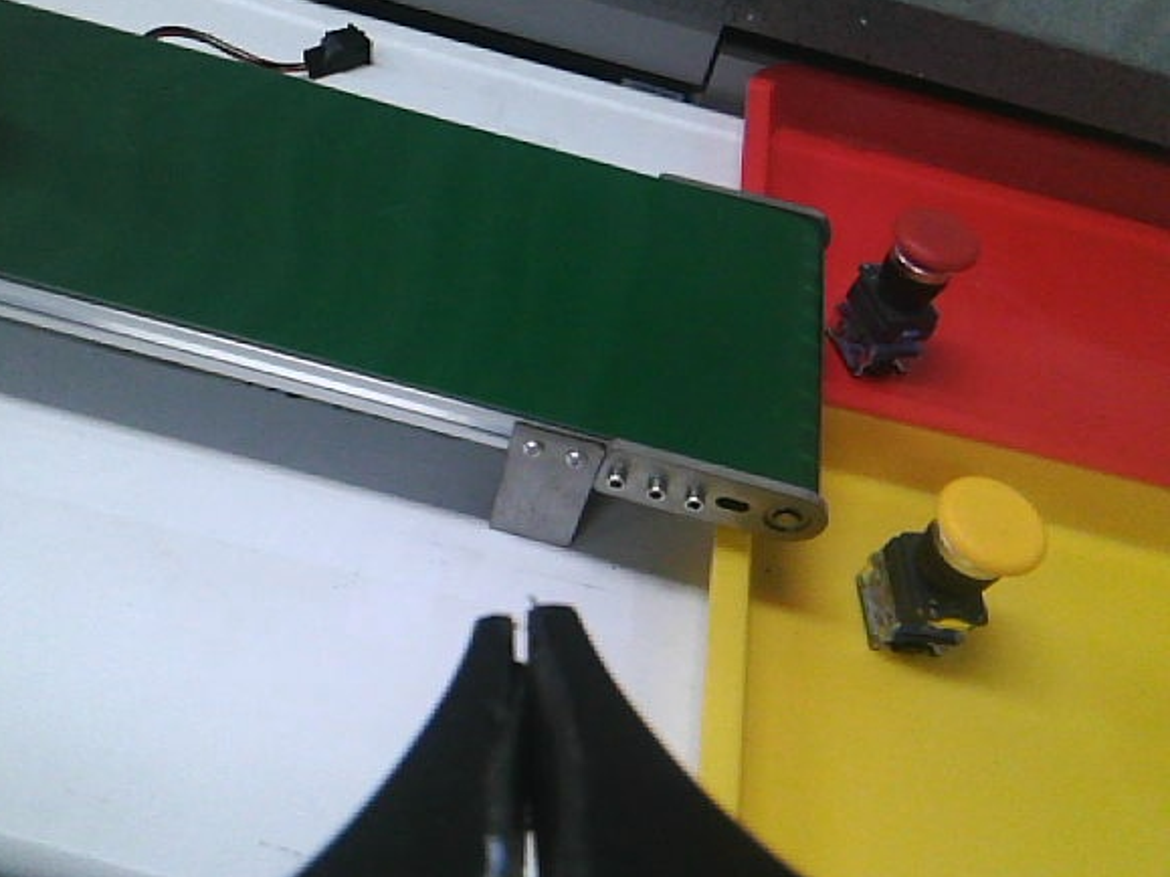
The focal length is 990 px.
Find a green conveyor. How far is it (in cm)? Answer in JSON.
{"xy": [170, 203], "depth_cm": 38.1}
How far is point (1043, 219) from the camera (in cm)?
57.3
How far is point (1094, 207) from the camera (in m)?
0.58
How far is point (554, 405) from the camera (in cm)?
35.1
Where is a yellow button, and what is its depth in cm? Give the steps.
Position in the image: (993, 530)
Endpoints: (938, 527), (1043, 527)
Apparent size = 1043 - 938 = 105 px
Real size ≈ 3.5 cm
Distance from the camera = focal length · real size / apparent size = 990 · 3.5 / 105 = 33.0 cm
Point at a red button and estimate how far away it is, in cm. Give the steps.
Position in the image: (934, 239)
Endpoints: (896, 240), (979, 240)
Apparent size = 979 - 896 = 83 px
Real size ≈ 3.5 cm
Distance from the camera = focal length · real size / apparent size = 990 · 3.5 / 83 = 41.7 cm
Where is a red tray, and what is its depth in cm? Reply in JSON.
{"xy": [1045, 360], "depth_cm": 50.0}
